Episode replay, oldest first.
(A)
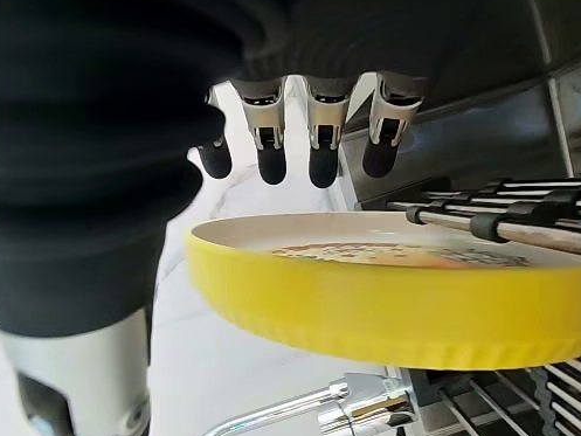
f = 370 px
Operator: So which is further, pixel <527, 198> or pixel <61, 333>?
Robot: Pixel <527, 198>
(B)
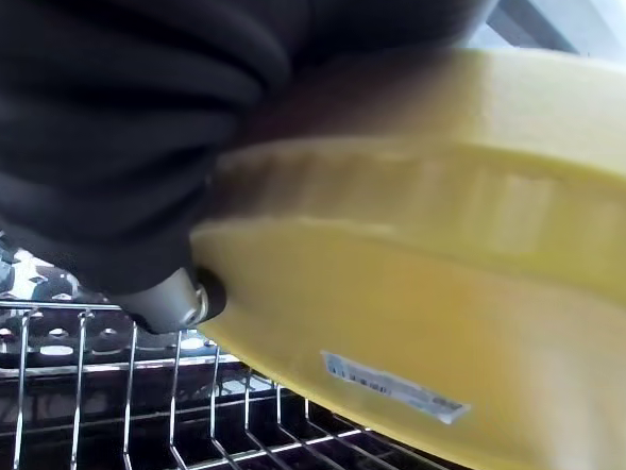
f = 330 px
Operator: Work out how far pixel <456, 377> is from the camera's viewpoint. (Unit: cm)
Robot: Approx. 11.1 cm
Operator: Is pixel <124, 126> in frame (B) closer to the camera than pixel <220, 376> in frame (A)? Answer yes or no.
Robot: Yes
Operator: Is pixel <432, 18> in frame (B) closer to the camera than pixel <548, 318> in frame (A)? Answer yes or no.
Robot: Yes
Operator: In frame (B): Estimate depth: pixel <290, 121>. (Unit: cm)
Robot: Approx. 7.5 cm
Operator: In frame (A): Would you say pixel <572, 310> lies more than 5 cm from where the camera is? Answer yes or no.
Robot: Yes
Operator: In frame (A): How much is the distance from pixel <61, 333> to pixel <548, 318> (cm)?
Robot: Approx. 12.1 cm
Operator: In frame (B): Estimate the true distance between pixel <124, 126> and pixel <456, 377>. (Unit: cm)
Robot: Approx. 11.6 cm
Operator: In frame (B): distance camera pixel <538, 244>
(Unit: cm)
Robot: Approx. 6.8 cm
